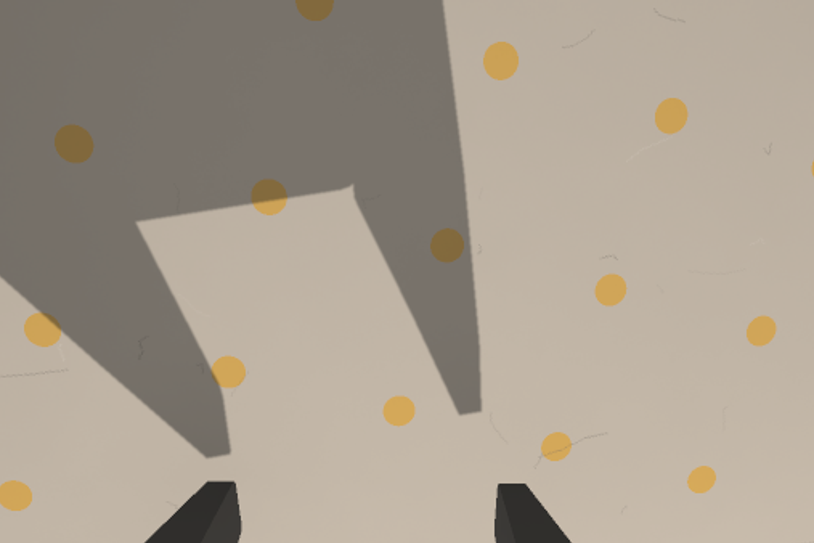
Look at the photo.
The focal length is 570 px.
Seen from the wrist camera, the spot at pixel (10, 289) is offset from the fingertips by 90 millimetres to the left.
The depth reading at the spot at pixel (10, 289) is 143 millimetres.
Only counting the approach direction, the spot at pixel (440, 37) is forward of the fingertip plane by 42 millimetres.
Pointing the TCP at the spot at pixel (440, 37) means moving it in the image up.
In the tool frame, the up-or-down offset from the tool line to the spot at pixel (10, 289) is 51 millimetres up.
